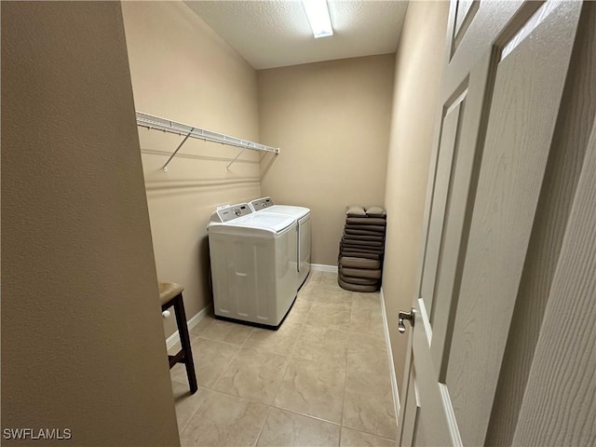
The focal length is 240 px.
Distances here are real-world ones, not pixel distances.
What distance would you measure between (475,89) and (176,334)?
7.92 feet

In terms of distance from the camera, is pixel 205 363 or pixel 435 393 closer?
pixel 435 393

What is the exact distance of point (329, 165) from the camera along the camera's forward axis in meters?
3.19

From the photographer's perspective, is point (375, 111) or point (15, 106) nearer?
point (15, 106)

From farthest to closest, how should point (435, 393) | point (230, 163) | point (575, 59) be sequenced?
point (230, 163), point (435, 393), point (575, 59)

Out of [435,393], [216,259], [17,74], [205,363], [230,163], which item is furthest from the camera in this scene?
[230,163]

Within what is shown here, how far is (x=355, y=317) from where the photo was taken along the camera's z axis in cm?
241

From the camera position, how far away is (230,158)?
8.79 feet

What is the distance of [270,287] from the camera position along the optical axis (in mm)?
2105

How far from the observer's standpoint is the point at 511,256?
323 mm

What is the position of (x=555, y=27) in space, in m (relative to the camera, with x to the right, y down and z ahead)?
(0.29, -0.22, 0.27)

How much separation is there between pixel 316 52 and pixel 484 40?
110 inches

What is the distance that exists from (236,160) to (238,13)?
52.0 inches

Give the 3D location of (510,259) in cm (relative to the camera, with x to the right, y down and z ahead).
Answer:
(29, 5, 33)

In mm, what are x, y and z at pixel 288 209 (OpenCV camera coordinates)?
(-125, -185, 3066)

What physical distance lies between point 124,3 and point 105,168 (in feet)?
5.12

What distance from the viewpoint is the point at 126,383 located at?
2.34ft

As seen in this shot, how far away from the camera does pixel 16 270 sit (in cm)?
46

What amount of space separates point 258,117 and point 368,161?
1.61 m

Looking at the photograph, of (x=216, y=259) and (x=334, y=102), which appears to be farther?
(x=334, y=102)

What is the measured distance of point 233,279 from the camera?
86.8 inches

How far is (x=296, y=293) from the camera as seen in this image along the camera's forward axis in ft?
8.98

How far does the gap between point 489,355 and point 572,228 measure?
0.76 feet
